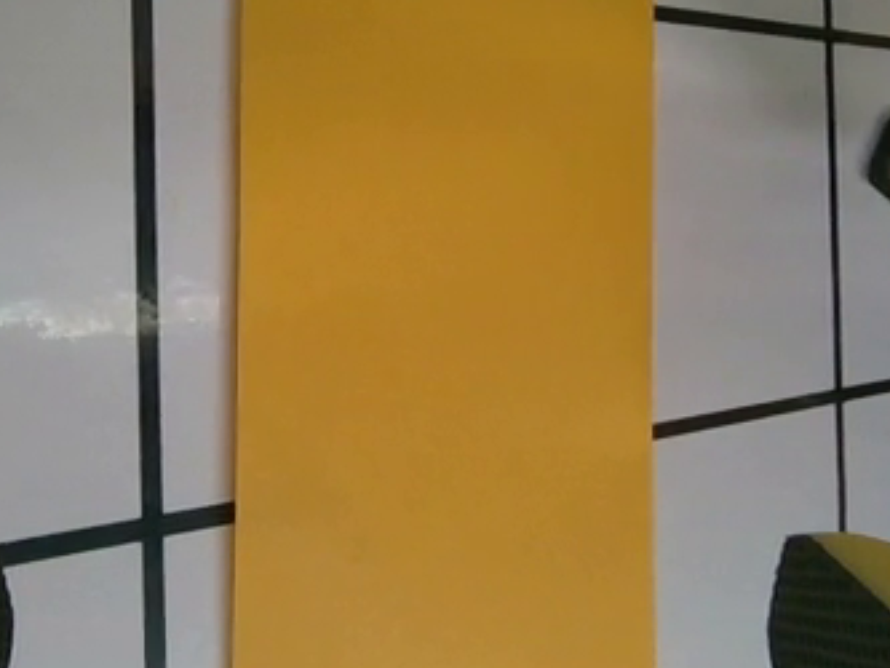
the paper at (442, 378) horizontal side vs hand	right
